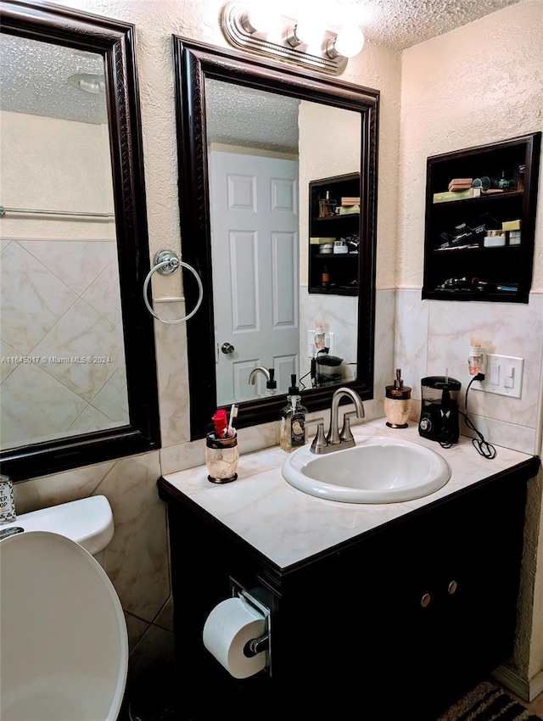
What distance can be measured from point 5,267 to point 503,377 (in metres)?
1.45

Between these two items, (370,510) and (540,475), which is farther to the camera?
(540,475)

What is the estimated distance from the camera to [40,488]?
1.23 m

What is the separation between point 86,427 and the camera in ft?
4.28

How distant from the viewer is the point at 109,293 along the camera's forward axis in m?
1.29

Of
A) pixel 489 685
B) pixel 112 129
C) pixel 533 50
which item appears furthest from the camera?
pixel 489 685

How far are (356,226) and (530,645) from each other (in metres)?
1.51

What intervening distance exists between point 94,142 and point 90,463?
0.79 metres

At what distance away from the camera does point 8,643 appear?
93 cm

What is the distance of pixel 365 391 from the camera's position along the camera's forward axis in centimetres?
190

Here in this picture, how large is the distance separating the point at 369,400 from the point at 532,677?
1.04 meters

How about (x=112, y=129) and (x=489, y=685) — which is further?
(x=489, y=685)

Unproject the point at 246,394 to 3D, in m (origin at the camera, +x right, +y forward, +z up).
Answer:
(-0.08, 1.58, -0.11)

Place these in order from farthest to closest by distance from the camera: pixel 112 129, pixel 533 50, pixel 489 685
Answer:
pixel 489 685, pixel 533 50, pixel 112 129

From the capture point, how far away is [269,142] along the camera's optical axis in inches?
60.7

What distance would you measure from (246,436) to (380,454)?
1.42 ft

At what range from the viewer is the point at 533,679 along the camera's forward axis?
5.48 ft

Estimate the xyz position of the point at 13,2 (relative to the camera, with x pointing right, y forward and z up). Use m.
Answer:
(-0.54, 1.07, 0.75)

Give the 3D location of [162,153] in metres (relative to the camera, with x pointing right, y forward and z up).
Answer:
(-0.28, 1.31, 0.53)

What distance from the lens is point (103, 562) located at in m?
1.36

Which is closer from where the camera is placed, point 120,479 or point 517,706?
point 120,479

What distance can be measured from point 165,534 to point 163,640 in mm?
321

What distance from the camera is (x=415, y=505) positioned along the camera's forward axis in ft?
4.17
